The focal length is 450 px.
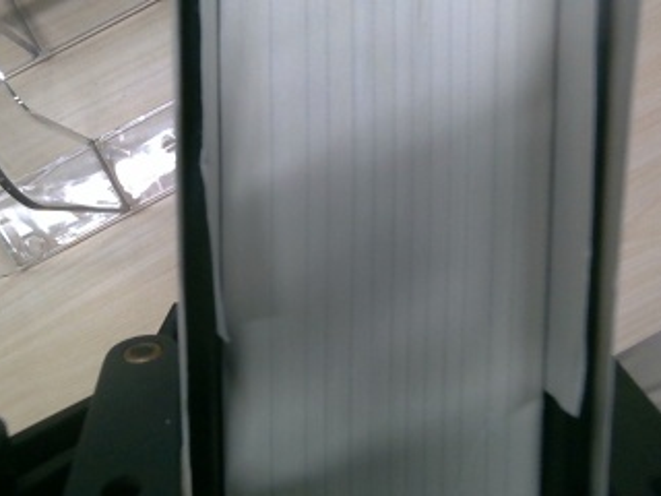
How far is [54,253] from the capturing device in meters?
0.248

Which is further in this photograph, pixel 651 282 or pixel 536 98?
pixel 651 282

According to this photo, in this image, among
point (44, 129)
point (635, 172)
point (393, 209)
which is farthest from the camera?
point (635, 172)

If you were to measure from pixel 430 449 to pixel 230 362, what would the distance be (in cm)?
3.1

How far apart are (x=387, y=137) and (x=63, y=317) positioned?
26.0 centimetres

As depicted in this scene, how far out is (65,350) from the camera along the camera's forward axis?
0.253 meters

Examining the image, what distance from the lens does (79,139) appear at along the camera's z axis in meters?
0.245

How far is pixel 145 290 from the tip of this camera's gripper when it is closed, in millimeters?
183

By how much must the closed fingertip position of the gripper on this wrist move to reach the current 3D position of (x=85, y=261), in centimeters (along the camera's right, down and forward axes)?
(-14.3, 0.0, 13.8)

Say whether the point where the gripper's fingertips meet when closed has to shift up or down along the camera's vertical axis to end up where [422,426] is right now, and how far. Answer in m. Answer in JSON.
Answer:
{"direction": "down", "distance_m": 0.017}

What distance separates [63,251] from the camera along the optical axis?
24.8 cm

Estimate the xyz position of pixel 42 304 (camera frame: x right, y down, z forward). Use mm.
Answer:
(-170, 34, 249)

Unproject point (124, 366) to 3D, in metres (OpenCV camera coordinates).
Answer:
(-0.034, 0.020, 0.072)

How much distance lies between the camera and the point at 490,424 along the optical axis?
0.213ft

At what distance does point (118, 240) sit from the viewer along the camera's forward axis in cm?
25.4

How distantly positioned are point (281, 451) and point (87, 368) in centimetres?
24.4

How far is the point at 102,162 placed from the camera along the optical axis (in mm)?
249

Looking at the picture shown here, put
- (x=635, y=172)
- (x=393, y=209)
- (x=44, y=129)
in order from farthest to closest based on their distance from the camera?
(x=635, y=172), (x=44, y=129), (x=393, y=209)

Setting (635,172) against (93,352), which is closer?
(93,352)

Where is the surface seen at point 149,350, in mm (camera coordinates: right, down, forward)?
(-32, 18, 77)

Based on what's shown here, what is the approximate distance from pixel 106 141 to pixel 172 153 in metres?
0.039

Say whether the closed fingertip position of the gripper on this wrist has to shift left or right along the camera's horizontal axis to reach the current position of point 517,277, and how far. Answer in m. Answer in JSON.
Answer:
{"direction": "right", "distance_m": 0.027}

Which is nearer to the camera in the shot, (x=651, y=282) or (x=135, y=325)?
(x=135, y=325)

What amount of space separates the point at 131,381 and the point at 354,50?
0.193 feet

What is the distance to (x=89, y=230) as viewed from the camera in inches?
9.86

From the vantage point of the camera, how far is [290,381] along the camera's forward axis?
0.200ft
